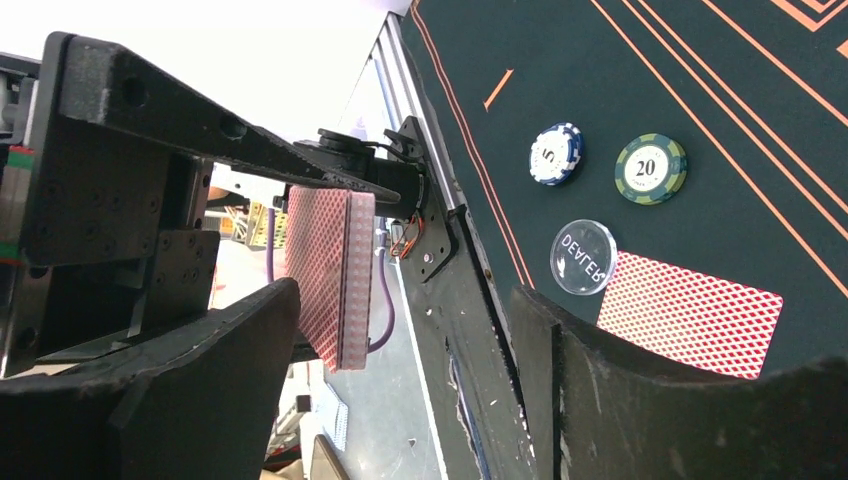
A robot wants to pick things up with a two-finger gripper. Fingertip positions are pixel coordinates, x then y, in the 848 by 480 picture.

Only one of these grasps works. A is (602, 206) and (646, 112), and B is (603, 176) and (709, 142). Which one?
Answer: B

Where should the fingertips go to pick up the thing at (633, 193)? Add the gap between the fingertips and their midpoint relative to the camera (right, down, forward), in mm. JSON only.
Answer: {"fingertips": [[630, 219], [675, 117]], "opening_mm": 61, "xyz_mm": [136, -39, 248]}

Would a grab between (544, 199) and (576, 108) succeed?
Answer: Yes

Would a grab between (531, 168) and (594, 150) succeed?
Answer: Yes

